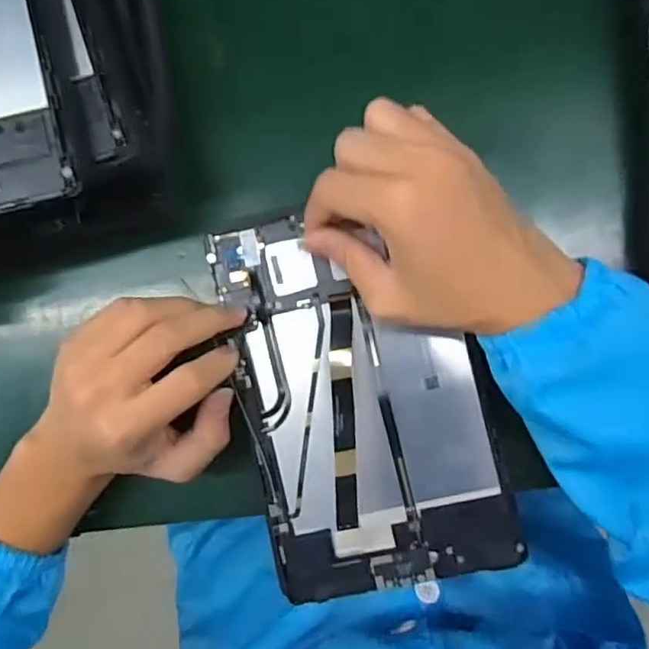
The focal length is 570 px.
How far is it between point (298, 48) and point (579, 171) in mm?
246

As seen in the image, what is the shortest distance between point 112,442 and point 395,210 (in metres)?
0.193

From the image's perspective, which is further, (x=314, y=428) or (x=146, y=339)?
(x=314, y=428)

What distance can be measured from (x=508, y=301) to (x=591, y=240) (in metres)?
0.112

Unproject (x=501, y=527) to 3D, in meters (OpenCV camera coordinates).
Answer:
(0.107, 0.123, 0.347)

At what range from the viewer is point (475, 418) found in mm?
350

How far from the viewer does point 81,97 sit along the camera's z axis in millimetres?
302

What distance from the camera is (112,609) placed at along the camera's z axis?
0.564 meters

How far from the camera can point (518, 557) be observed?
344 mm

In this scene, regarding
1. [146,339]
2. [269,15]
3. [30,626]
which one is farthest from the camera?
[269,15]

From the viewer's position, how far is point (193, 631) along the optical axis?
1.815 feet

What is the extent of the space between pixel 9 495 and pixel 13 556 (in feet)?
0.119

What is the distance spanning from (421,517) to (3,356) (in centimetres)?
30.3

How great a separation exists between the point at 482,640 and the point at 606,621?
169 millimetres

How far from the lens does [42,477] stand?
35.4 cm

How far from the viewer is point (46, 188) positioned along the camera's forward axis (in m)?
0.282

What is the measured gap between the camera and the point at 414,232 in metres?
0.283

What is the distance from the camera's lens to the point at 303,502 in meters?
0.364

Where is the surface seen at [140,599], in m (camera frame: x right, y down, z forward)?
(-0.186, 0.279, 0.581)

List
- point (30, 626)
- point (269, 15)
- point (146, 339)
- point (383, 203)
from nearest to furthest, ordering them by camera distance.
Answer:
point (383, 203) < point (146, 339) < point (30, 626) < point (269, 15)

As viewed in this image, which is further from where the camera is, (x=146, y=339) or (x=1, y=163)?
(x=146, y=339)

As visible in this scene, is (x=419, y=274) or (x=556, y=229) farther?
(x=556, y=229)

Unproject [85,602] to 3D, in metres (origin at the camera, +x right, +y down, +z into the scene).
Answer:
(-0.230, 0.266, 0.551)
